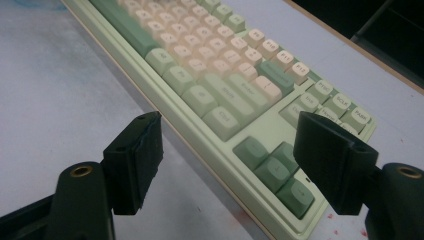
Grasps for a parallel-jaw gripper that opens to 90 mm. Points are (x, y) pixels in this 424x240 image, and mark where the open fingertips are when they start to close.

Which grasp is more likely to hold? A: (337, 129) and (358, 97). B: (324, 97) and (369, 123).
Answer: A

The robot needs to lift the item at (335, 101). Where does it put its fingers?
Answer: [[321, 114], [343, 89]]

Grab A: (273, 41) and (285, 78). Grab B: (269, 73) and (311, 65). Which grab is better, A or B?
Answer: B

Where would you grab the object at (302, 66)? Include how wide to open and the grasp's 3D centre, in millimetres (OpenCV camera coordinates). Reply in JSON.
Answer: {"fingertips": [[257, 60], [286, 48]], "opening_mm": 53, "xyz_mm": [61, -65, 215]}

